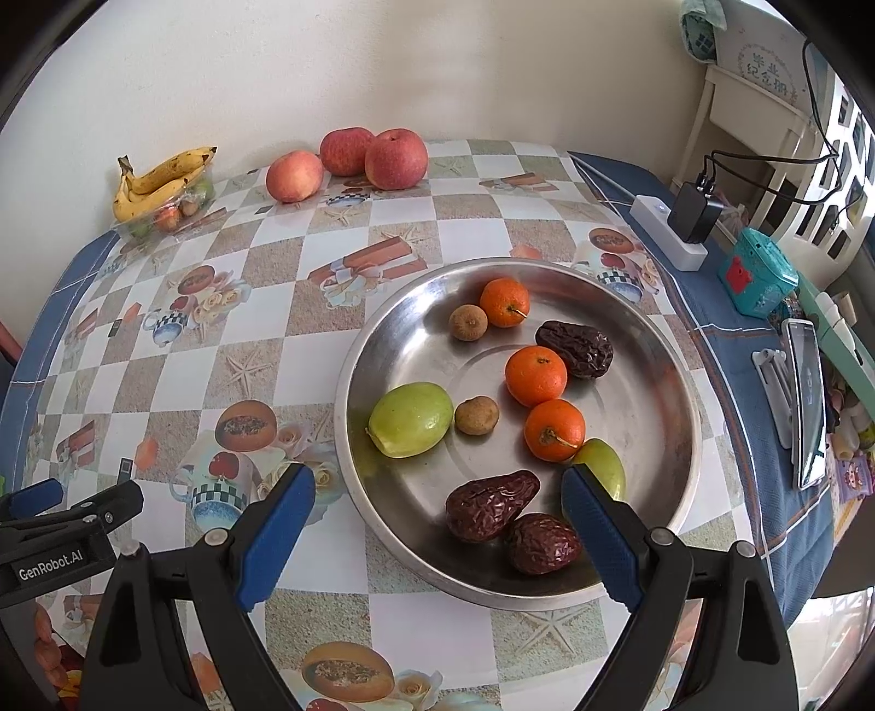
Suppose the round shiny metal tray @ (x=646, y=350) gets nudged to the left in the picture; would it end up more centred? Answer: yes
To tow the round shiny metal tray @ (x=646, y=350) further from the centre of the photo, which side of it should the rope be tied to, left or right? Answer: right
